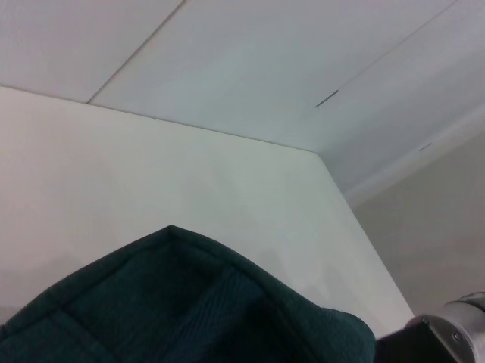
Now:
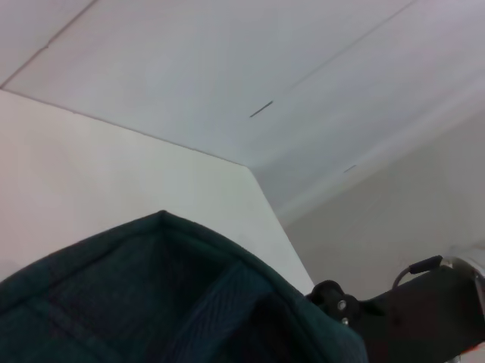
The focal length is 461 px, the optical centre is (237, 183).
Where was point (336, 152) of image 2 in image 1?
[408, 132]
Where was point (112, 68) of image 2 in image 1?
[184, 78]
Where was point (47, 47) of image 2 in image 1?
[128, 66]
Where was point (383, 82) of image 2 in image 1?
[455, 61]
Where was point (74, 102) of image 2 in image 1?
[152, 109]
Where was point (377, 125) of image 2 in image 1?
[452, 103]
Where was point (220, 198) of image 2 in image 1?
[288, 186]
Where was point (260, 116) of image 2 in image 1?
[326, 105]
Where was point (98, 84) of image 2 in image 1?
[172, 92]
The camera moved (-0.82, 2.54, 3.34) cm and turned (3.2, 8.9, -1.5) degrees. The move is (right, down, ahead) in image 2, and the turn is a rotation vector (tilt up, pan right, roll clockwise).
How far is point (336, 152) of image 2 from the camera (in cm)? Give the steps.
Same point in image 1: (408, 132)
Lens distortion: small
With the camera's turn undone = (408, 132) rotated by (-3.2, -8.9, 1.5) degrees = (331, 163)
Parallax in y = 163 − 152 = 11 px
Pixels from centre = 163 − 183 = -20 px
Depth = (focal length × move down − pixels from centre × move ahead) ÷ parallax = (461 × 2.54 − (-20) × 3.34) ÷ 11 = (1170.94 − (-66.8)) ÷ 11 = 1237.74 ÷ 11 = 112.5 cm
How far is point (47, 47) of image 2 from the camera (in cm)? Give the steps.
Same point in image 1: (128, 66)
Lens distortion: small
With the camera's turn undone = (128, 66) rotated by (-3.2, -8.9, 1.5) degrees = (54, 84)
Parallax in y = 84 − 47 = 37 px
Pixels from centre = 84 − 183 = -99 px
Depth = (focal length × move down − pixels from centre × move ahead) ÷ parallax = (461 × 2.54 − (-99) × 3.34) ÷ 37 = (1170.94 − (-330.66)) ÷ 37 = 1501.6 ÷ 37 = 40.6 cm
